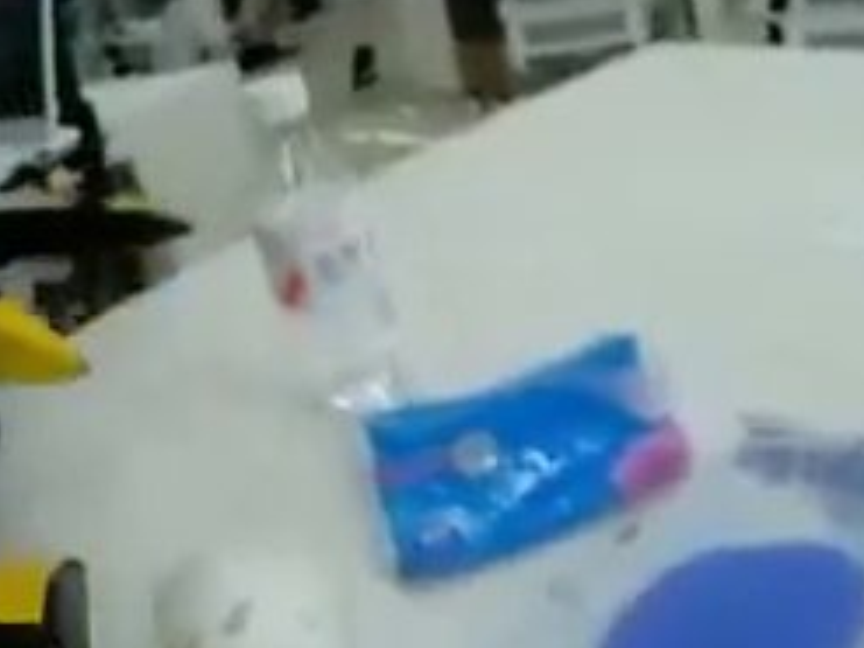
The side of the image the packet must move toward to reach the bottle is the left.
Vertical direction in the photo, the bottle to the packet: down.
